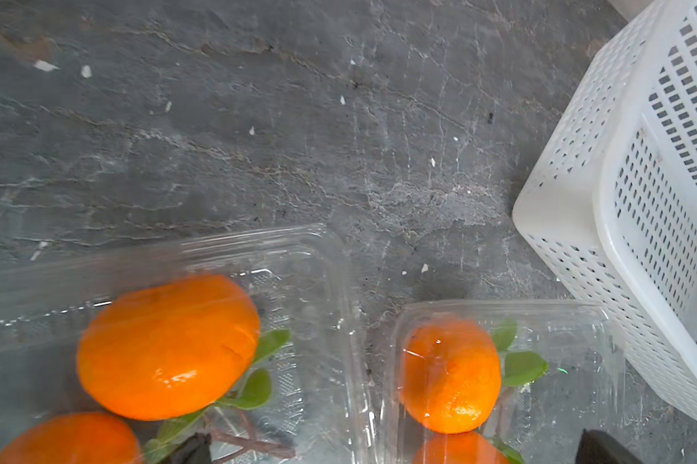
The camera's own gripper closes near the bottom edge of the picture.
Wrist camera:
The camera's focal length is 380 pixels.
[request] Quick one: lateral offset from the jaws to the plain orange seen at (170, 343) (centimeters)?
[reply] left by 8.6
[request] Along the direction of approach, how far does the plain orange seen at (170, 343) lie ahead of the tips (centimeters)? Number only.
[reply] 4.9
